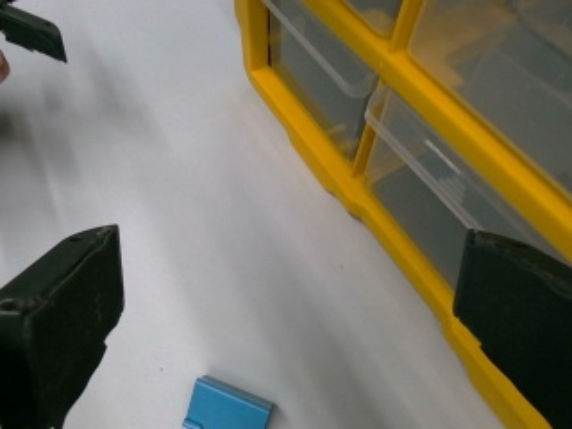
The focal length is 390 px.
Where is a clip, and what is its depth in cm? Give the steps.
Position in the image: (229, 406)
Opposite edges: (190, 402), (269, 402)
Size in pixels = 269 - 190 = 79 px
Actual size: about 4.2 cm
Distance from the camera = focal length * actual size / size in pixels = 390 * 4.2 / 79 = 20.7 cm
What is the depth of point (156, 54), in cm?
35.9
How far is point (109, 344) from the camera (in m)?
0.235
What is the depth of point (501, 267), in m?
0.078
